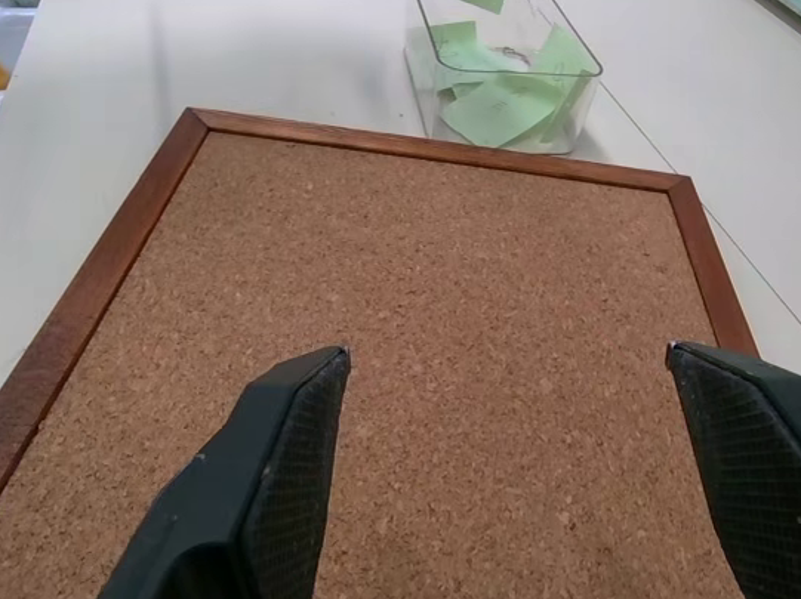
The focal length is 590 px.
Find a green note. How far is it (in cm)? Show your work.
Location: (510, 104)
Endpoints: (463, 133), (544, 83)
Size in the image = √((544 − 463)² + (133 − 83)²) = 95 px
Physical size ≈ 5.8 cm
Distance = focal length × physical size / size in the image = 590 × 5.8 / 95 = 36.0 cm
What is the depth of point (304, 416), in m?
0.078
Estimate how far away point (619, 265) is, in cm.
29.1
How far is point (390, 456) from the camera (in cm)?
20.6
